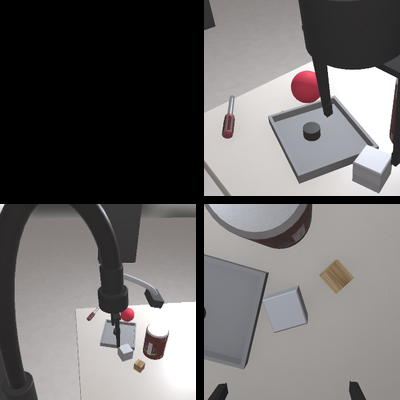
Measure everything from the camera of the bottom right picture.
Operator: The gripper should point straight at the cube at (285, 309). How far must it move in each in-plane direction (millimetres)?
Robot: Left: 8 mm, up: 36 mm
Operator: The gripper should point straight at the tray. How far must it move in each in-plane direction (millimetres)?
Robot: Left: 94 mm, up: 30 mm
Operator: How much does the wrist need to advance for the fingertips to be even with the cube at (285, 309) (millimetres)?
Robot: 77 mm
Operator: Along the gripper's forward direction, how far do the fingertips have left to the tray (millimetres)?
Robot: 115 mm
